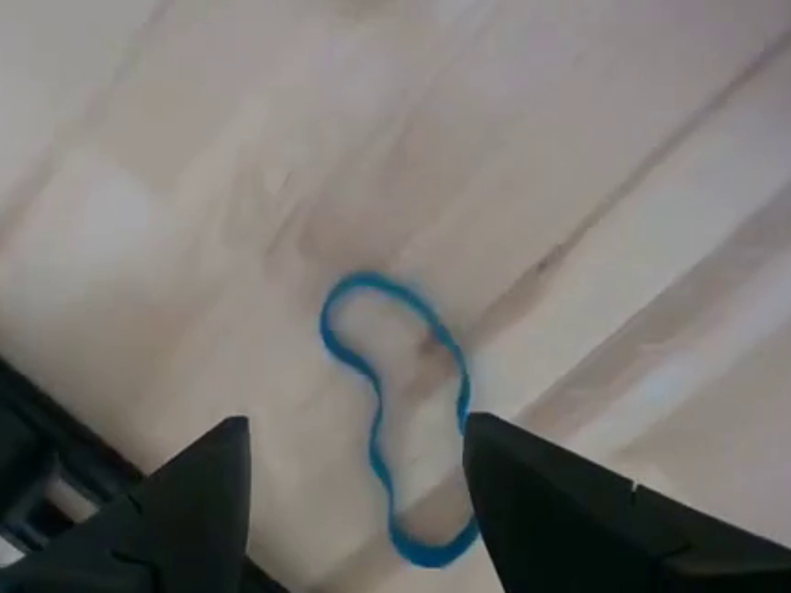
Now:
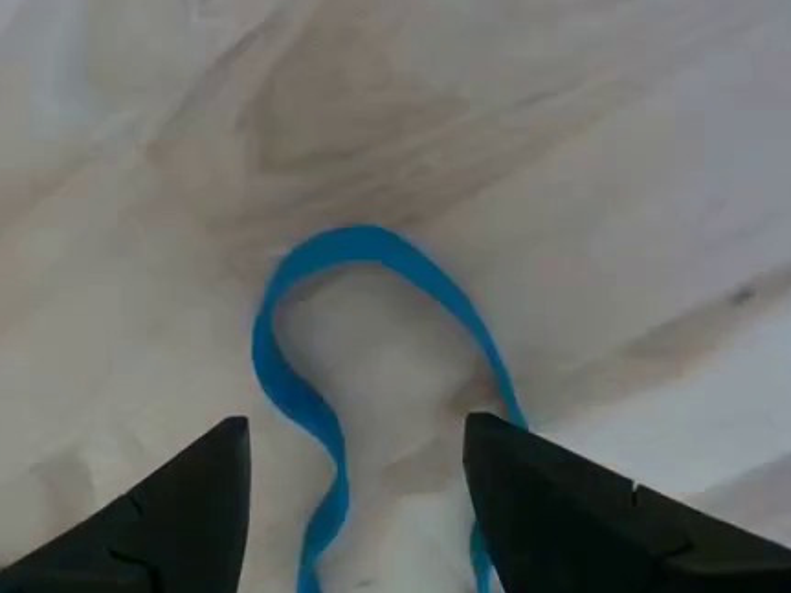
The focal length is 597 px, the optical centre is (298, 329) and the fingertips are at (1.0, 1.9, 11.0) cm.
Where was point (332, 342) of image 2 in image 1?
[359, 327]
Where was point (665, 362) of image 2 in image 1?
[518, 306]
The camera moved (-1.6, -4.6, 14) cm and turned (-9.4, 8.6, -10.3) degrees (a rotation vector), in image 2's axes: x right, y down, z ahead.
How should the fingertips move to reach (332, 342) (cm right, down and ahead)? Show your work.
Same point in image 1: (359, 327)
Lens distortion: small
Without the rotation = (359, 327) rotated by (9.4, -8.6, 10.3) degrees = (278, 232)
Parallax in y = 232 - 342 = -110 px
Pixels from centre = 232 - 329 = -97 px
Depth = (focal length · move down - pixels from centre · move ahead) / parallax = (597 · (-4.6) - (-97) · 14) / (-110) = (-2746.2 - (-1358)) / (-110) = -1388.2 / (-110) = 12.6 cm
Right of the camera = (x - centre x) · depth / focal length = (332 - 298) · 12.6 / 597 = 0.7 cm
Down from the camera = (y - centre y) · depth / focal length = (342 - 329) · 12.6 / 597 = 0.3 cm
From the fingertips = (right, down, depth) - fingertips = (0.7, 0.3, 12.6) - (1.0, 1.9, 11.0) = (-0.3, -1.6, 1.6) cm
Between the fingers? no
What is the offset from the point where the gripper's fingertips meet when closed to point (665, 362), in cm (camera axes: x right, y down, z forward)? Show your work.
Same point in image 1: (518, 306)
Lens distortion: small
Without the rotation = (518, 306) rotated by (9.4, -8.6, 10.3) degrees = (433, 241)
Parallax in x = 433 - 665 = -232 px
Pixels from centre = 433 - 298 = 135 px
Depth = (focal length · move right - pixels from centre · move ahead) / parallax = (597 · (-1.6) - 135 · 14) / (-232) = (-955.2 - 1890) / (-232) = -2845.2 / (-232) = 12.3 cm
Right of the camera = (x - centre x) · depth / focal length = (665 - 298) · 12.3 / 597 = 7.6 cm
Down from the camera = (y - centre y) · depth / focal length = (362 - 329) · 12.3 / 597 = 0.7 cm
From the fingertips = (right, down, depth) - fingertips = (7.6, 0.7, 12.3) - (1.0, 1.9, 11.0) = (6.6, -1.2, 1.3) cm
Between the fingers? no
